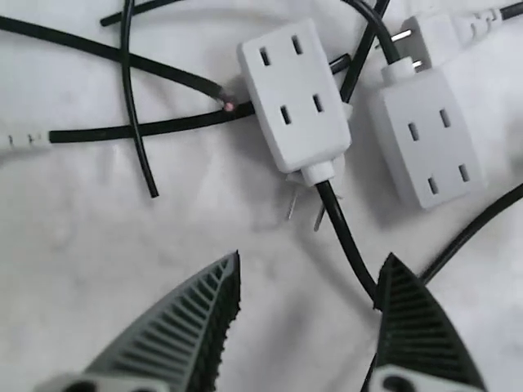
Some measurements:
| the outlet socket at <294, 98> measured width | 0.030 m |
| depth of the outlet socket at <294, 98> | 0.131 m |
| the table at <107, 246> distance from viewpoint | 0.157 m |
